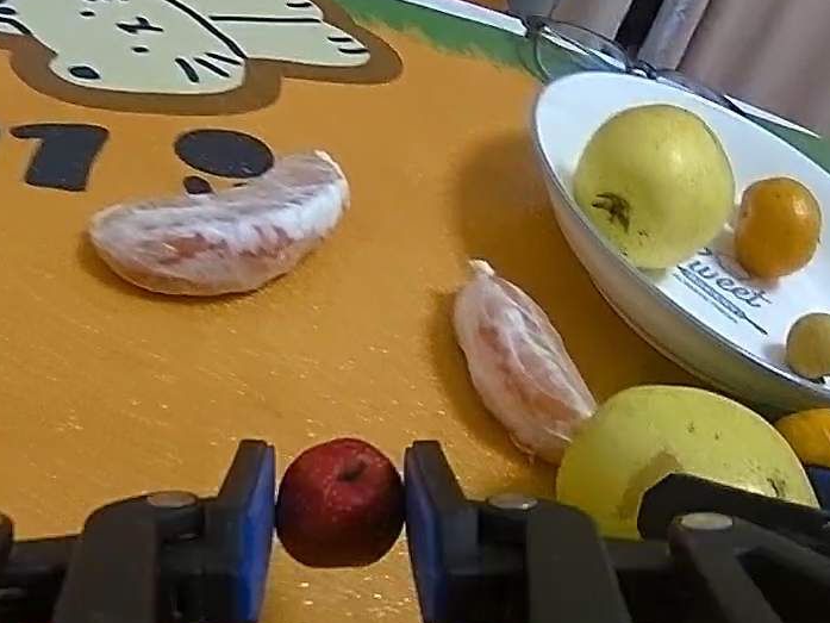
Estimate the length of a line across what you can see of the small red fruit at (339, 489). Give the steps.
Physical size: about 2.0 cm
Edge pixels: (339, 437), (339, 568)
Apparent size = 568 - 437 = 131 px
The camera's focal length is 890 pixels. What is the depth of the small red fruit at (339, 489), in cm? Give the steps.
Depth = focal length * physical size / apparent size = 890 * 2.0 / 131 = 13.6 cm
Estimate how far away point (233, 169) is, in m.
0.316
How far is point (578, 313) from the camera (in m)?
0.309
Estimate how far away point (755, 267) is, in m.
0.353
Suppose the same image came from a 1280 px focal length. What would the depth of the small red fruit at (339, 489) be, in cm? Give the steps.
Depth = focal length * physical size / apparent size = 1280 * 2.0 / 131 = 19.5 cm
